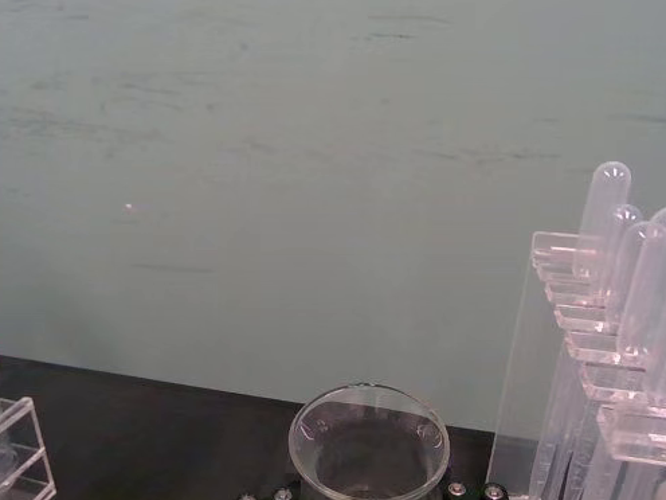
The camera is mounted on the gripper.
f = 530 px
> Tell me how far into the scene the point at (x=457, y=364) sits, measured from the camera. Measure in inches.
Around 27.6 inches.
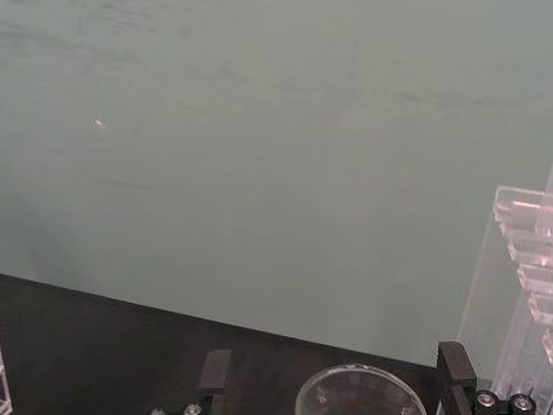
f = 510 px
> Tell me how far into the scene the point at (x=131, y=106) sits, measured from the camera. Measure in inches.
Around 27.1 inches.
